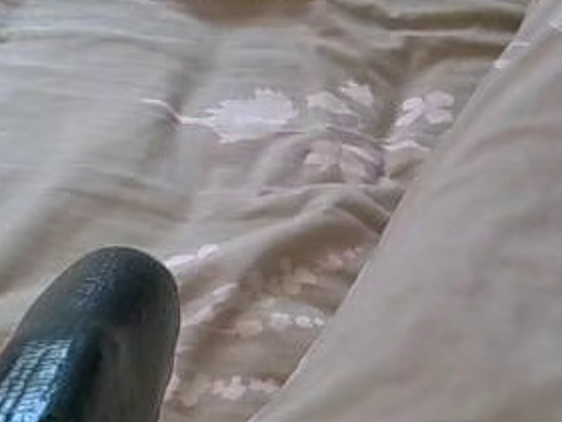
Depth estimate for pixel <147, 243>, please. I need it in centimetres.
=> 45.4cm
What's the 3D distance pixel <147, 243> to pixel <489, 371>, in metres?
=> 0.222m
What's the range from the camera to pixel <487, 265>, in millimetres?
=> 340mm
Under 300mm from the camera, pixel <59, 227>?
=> no
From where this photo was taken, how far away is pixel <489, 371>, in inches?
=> 11.8in
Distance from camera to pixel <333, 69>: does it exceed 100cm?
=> no
